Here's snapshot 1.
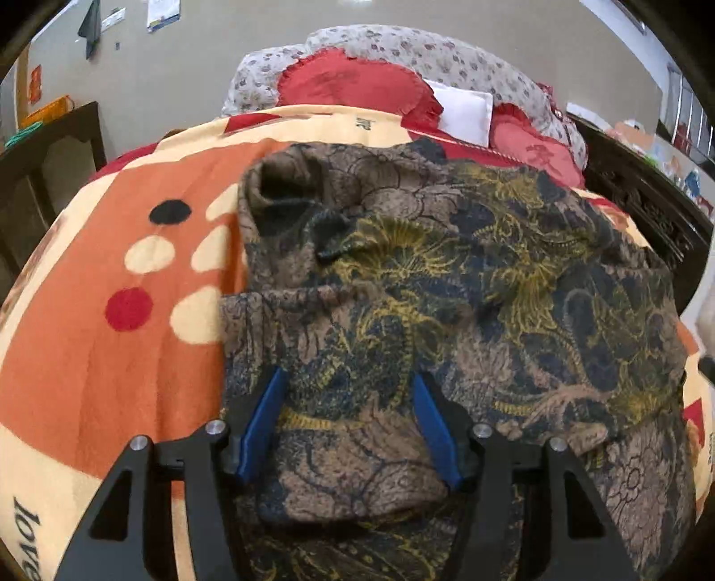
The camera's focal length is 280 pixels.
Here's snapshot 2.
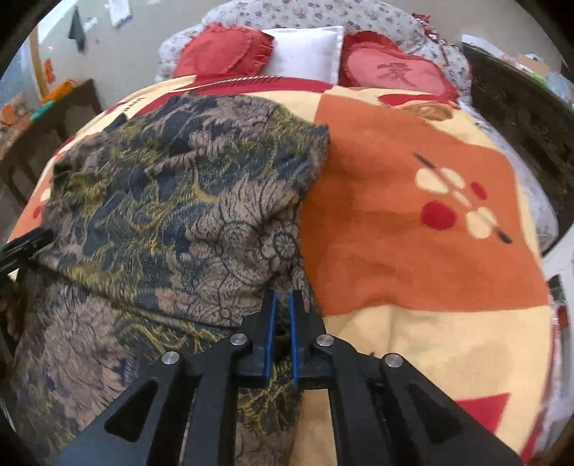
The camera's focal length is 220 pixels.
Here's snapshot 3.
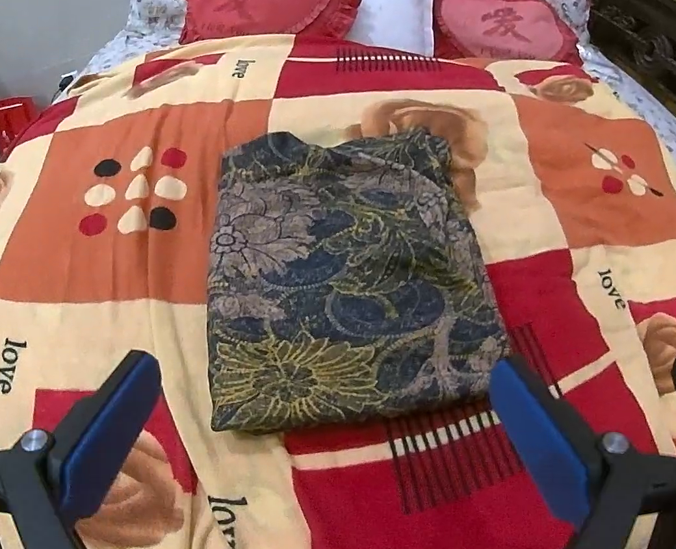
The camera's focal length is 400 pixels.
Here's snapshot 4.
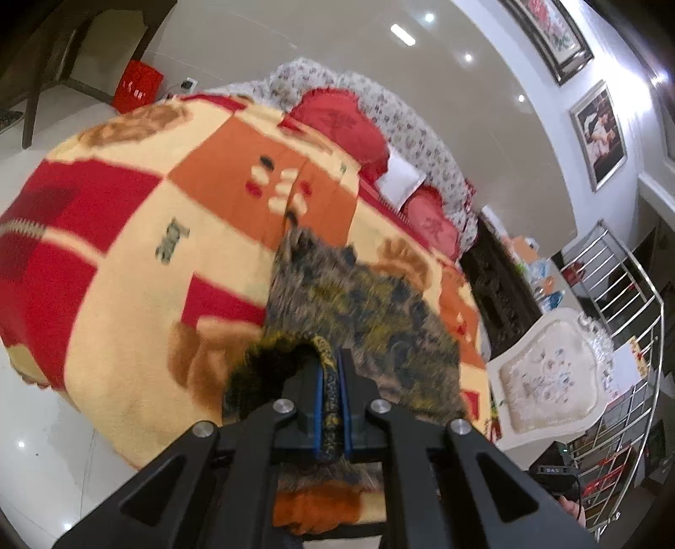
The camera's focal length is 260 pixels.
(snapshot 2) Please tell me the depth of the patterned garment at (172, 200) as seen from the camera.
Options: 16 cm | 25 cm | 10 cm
16 cm
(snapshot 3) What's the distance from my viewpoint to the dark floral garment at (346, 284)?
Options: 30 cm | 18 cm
30 cm
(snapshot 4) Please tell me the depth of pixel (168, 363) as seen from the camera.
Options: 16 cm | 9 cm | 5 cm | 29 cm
16 cm
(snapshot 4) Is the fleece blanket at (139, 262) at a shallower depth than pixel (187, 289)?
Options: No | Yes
Yes
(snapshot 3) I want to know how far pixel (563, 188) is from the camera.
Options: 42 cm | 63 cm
42 cm
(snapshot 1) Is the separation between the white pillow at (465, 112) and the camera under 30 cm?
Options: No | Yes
No
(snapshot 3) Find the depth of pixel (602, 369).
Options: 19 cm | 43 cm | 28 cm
28 cm
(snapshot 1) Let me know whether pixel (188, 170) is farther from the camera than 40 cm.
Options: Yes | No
No
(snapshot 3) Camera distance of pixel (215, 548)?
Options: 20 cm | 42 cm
20 cm
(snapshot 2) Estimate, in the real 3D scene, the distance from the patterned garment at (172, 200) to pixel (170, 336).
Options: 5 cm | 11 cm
11 cm
